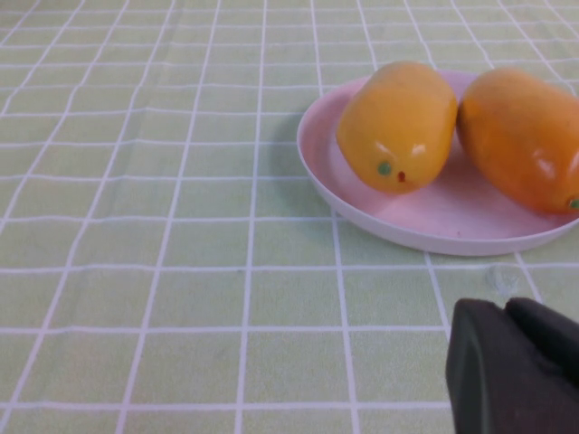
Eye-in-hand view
> Measure how far the spot at 88,366 and the pink plate @ 434,238 are from each other. Measure in millimeters.
Close to 179 mm.
> Does the spot at 460,140 appear closer to the camera than the pink plate @ 434,238 in this picture?
No.
> camera to the spot at 396,193 longer than camera to the spot at 393,345?
Yes.
